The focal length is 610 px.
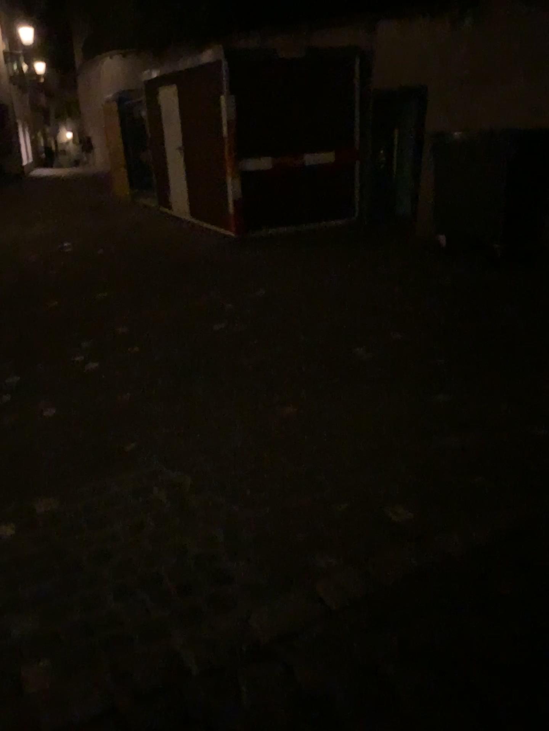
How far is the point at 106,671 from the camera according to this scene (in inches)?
71.0

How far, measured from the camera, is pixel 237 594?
6.84 feet

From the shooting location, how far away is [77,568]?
224 cm

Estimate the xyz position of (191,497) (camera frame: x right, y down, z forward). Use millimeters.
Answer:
(-355, 607, 2674)

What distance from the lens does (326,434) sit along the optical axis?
317 cm

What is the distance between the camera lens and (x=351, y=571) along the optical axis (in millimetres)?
2184

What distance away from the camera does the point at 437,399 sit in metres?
3.48

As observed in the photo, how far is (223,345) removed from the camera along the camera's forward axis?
4633 mm

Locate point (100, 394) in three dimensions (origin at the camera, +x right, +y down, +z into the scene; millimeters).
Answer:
(-1091, 231, 3873)

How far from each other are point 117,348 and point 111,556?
2.66 m

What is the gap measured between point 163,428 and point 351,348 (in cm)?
161

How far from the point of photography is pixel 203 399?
368 cm

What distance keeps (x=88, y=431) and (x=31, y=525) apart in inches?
35.6

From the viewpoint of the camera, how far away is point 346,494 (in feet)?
8.68

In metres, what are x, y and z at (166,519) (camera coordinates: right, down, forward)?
(-0.44, 0.67, 2.52)
